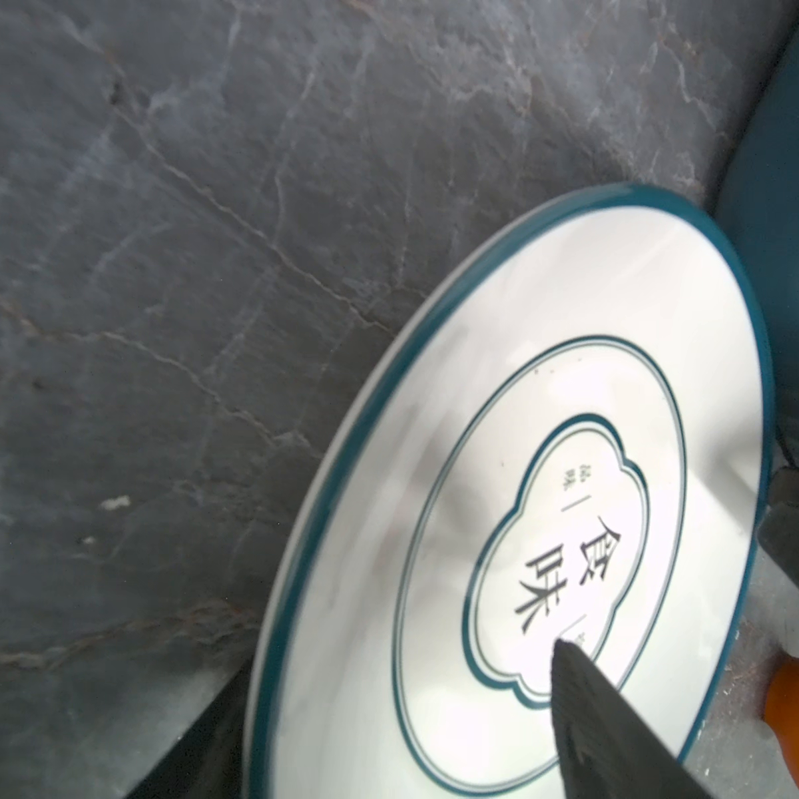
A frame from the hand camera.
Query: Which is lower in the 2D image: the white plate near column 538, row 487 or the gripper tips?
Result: The gripper tips.
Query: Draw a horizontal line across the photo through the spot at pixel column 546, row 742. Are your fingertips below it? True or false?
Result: False.
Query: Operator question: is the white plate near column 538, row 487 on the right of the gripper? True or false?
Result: True.
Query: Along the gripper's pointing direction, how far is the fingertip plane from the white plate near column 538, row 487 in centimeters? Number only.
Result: 3.7
